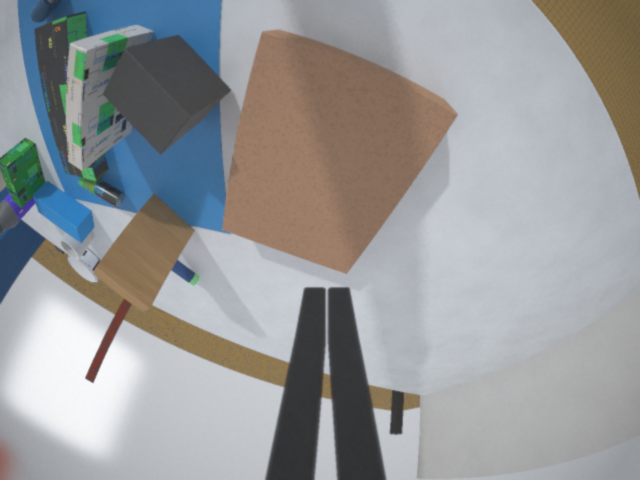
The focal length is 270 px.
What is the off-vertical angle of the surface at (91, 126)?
approximately 0 deg
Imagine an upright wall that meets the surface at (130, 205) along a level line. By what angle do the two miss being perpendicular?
approximately 0 deg
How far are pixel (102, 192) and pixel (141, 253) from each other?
approximately 11.2cm
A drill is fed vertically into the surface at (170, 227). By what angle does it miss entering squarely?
approximately 90 deg
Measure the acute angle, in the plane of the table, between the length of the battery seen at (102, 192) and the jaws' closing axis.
approximately 31 deg
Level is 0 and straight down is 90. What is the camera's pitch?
approximately 44 deg
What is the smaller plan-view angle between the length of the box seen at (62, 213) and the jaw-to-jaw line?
approximately 32 deg
